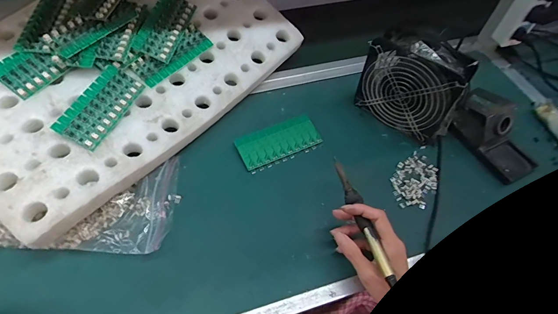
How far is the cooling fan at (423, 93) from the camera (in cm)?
53.7
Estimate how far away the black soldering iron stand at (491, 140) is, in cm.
54.6
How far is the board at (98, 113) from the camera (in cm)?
49.0
